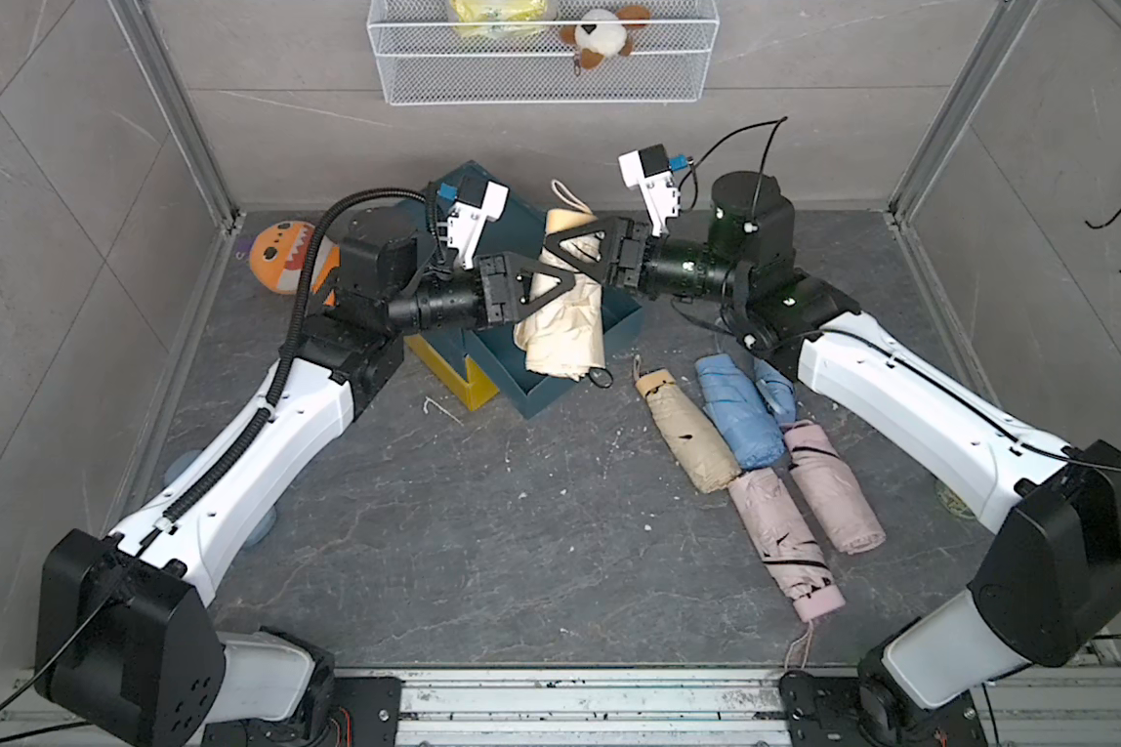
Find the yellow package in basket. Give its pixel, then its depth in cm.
(474, 13), 85.4 cm
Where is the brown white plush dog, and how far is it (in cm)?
(601, 33), 87.1 cm
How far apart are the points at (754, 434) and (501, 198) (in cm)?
48.9
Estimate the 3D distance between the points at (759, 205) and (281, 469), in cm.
42.3
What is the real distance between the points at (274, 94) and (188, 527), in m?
0.804
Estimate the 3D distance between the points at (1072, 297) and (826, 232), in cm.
36.8
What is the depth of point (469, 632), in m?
0.809
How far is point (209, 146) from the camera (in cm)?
116.3
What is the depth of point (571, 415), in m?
0.985
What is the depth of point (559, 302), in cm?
68.9
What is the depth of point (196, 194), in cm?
120.4
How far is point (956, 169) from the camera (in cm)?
116.7
